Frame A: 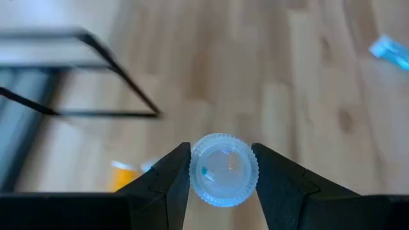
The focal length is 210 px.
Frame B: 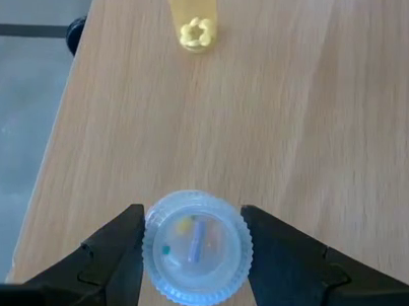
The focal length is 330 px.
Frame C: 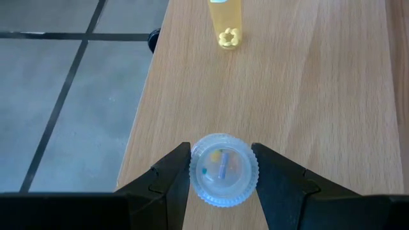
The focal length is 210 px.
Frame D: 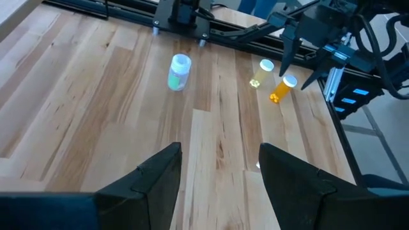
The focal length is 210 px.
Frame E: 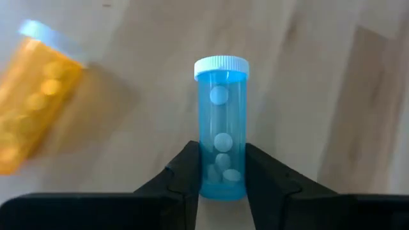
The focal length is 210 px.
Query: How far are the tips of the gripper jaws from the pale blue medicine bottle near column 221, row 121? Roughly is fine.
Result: Around 3 centimeters.
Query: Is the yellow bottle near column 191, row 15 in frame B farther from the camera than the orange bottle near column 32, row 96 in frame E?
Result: Yes.
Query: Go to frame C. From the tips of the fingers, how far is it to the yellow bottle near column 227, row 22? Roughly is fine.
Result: Around 10 centimeters.
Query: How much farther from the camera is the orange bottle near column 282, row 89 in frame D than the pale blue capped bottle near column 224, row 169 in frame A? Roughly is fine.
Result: 32 centimeters.
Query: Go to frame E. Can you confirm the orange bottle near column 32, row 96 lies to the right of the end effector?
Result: No.
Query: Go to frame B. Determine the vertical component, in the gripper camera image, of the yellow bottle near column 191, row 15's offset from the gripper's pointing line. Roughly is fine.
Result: 7 centimeters up.
